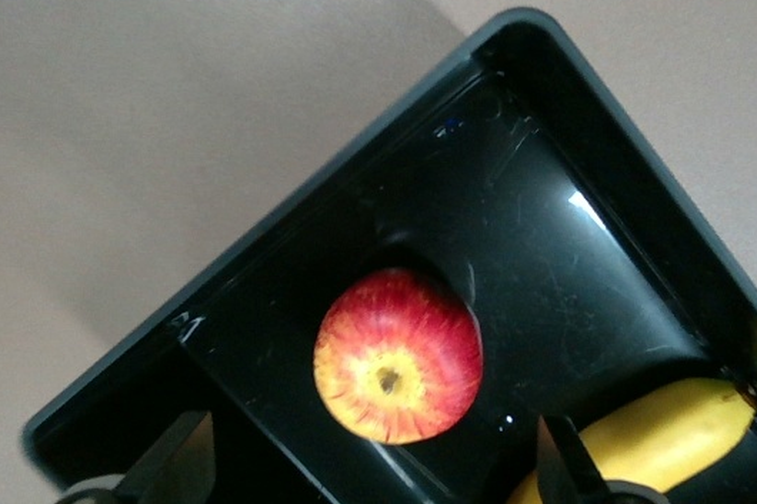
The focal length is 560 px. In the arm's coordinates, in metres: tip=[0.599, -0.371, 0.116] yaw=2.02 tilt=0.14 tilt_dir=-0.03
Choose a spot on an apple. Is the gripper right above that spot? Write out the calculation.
Apple: at (397, 351)
Going straight down, the gripper lands at: (394, 359)
Offset right in the picture ≈ 0.001 m
Offset up in the picture ≈ 0.003 m
Picture right, in the arm's axes = (cos(yaw), sin(yaw)) = (cos(2.02), sin(2.02)) = (-0.434, 0.901)
Picture up, in the arm's axes = (-sin(yaw), cos(yaw)) = (-0.901, -0.434)
Move = offset right × picture right + offset up × picture up = 0.001 × (-0.434, 0.901) + 0.003 × (-0.901, -0.434) = (-0.003, 0.000) m
New position = tip + move = (0.599, -0.371) + (-0.003, 0.000) = (0.596, -0.371) m
Distance to move = √((-0.003)² + 0.000²) = 0.003 m
Lined up (within 0.02 m)? 0.003 < 0.02, so yes
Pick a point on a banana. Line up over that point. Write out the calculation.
Banana: at (654, 443)
Going straight down, the gripper lands at: (394, 359)
Offset right in the picture ≈ 0.118 m
Offset up in the picture ≈ -0.057 m
Picture right, in the arm's axes = (cos(yaw), sin(yaw)) = (cos(2.02), sin(2.02)) = (-0.434, 0.901)
Picture up, in the arm's axes = (-sin(yaw), cos(yaw)) = (-0.901, -0.434)
Move = offset right × picture right + offset up × picture up = 0.118 × (-0.434, 0.901) + (-0.057) × (-0.901, -0.434) = (0.000, 0.131) m
New position = tip + move = (0.599, -0.371) + (0.000, 0.131) = (0.599, -0.240) m
Distance to move = √(0.000² + 0.131²) = 0.131 m
Lined up to begin with (within 0.02 m)? 0.131 ≥ 0.02, so no
